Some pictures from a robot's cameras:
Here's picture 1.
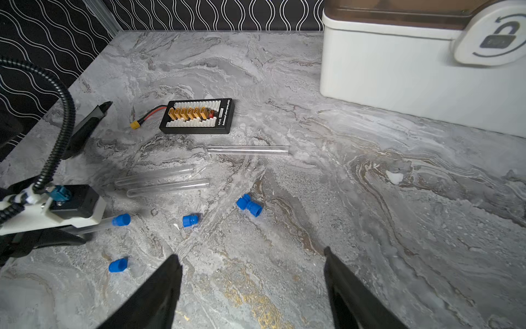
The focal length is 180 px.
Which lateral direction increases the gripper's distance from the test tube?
Right
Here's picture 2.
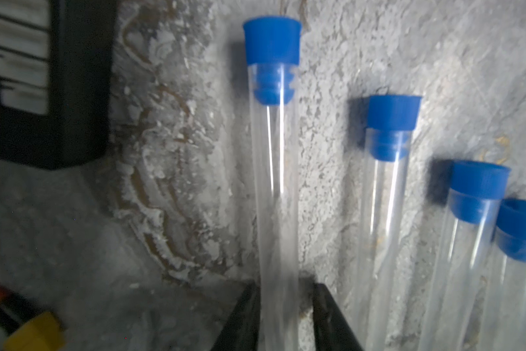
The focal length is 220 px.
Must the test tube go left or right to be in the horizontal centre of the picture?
Left
